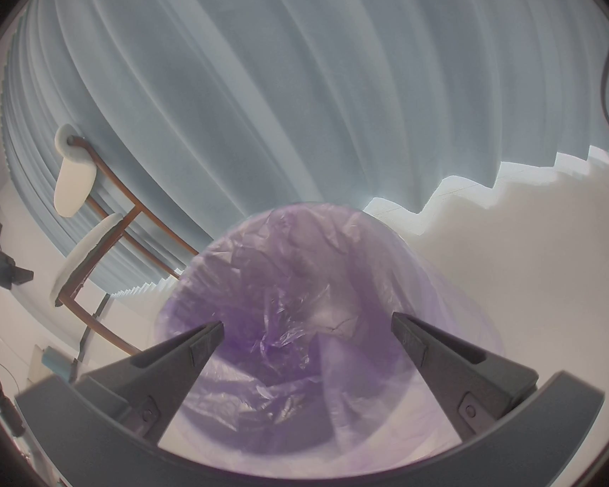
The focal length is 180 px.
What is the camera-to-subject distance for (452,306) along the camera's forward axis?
247 mm

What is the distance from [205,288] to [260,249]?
80 mm

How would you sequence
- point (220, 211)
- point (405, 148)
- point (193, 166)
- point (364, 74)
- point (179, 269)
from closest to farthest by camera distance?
1. point (364, 74)
2. point (405, 148)
3. point (193, 166)
4. point (220, 211)
5. point (179, 269)

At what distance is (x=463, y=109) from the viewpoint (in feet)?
0.771

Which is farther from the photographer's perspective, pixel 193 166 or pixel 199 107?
pixel 193 166

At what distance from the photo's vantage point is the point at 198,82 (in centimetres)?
27.0

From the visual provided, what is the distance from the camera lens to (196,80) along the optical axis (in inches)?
10.49

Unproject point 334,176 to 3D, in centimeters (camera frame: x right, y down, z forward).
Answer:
(6.5, -14.4, 37.8)

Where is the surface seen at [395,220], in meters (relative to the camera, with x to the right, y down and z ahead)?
(0.232, -0.057, 0.435)

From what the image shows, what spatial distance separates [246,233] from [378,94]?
292mm

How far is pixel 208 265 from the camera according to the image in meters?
0.199

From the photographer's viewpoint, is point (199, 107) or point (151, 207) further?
point (151, 207)

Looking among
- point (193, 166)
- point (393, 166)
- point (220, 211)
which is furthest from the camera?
point (220, 211)

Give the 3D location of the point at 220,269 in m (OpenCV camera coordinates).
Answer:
(-0.099, 0.032, 0.206)

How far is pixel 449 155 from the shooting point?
0.342m

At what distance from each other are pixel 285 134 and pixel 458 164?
0.412 meters

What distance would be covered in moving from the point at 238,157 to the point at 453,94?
0.481 m

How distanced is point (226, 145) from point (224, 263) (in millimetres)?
290

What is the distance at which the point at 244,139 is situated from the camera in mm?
374

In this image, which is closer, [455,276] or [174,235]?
[455,276]

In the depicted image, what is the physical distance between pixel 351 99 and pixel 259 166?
9.96 inches

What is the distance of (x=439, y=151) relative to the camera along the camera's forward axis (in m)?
0.333

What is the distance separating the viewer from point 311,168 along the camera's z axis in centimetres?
34.1
